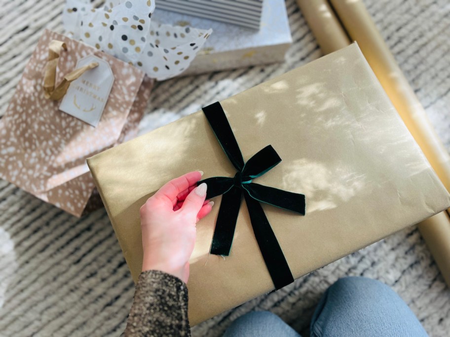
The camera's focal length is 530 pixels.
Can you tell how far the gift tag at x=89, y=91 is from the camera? 75 centimeters
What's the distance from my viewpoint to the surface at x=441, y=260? 81 centimeters
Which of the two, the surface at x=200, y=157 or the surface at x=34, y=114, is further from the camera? the surface at x=34, y=114
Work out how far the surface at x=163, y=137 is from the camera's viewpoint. 65 centimeters
